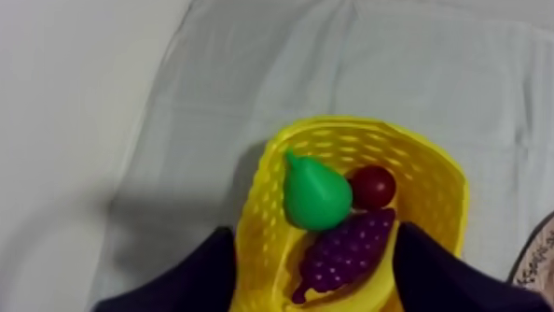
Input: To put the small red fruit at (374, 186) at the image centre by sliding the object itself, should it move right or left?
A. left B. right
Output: A
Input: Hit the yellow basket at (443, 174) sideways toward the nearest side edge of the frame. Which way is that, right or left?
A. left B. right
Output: B
